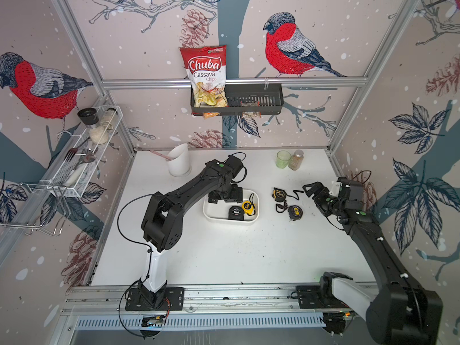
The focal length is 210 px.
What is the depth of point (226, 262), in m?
0.83
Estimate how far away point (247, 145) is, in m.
1.28
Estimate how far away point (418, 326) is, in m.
0.40
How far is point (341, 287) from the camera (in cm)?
60.2
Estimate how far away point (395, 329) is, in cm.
39.2
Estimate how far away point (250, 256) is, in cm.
84.8
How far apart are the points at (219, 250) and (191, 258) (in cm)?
11.8
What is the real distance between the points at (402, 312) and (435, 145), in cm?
56.4
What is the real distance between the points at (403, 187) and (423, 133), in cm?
21.0
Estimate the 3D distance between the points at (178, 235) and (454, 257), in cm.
81.7
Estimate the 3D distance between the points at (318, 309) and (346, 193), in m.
0.42
